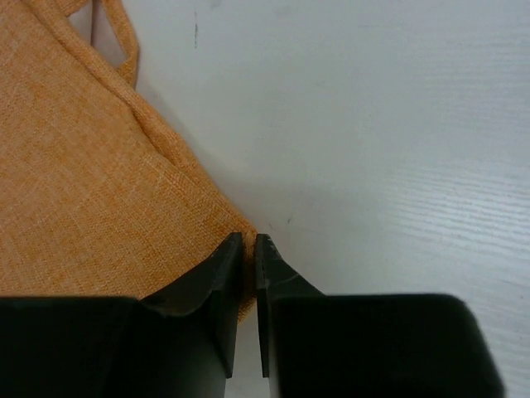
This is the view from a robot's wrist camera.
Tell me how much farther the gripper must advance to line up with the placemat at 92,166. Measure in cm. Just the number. 5.7
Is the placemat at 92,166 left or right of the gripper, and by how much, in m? left: 0.098
